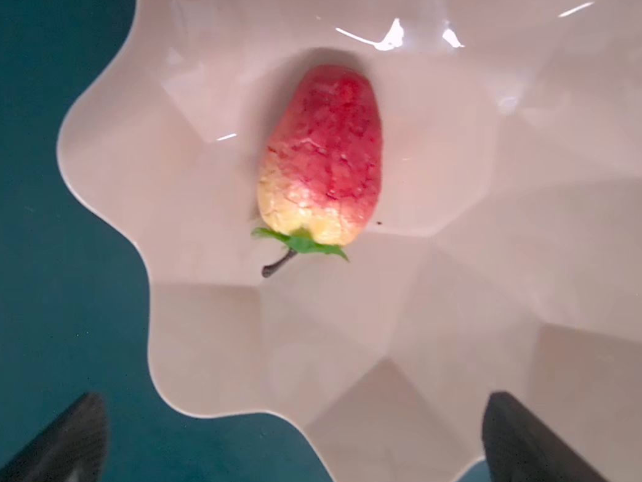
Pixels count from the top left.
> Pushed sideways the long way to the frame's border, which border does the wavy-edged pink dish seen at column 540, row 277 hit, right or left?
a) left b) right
a
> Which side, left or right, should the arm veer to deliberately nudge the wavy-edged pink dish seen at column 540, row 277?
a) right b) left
a
